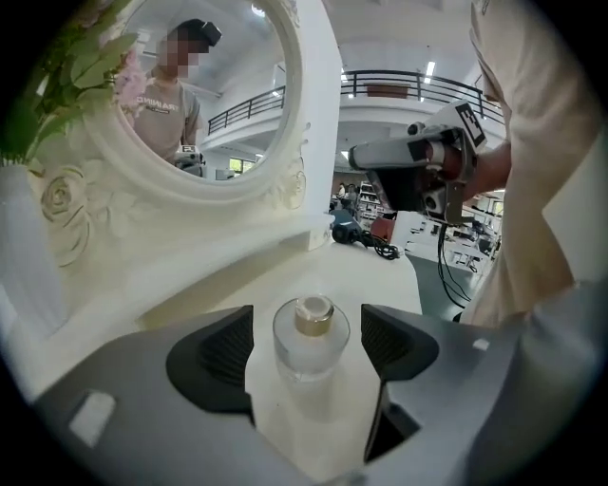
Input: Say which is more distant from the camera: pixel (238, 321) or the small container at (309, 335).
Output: the small container at (309, 335)
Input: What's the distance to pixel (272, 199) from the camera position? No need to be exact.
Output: 39 cm
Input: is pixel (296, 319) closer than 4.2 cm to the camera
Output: no
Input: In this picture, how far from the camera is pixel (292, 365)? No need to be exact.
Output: 10 cm
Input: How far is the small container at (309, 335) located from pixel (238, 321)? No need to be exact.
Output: 6 cm
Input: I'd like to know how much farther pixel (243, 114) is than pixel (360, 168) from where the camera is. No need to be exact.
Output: 321 cm
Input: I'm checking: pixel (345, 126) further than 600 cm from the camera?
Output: no
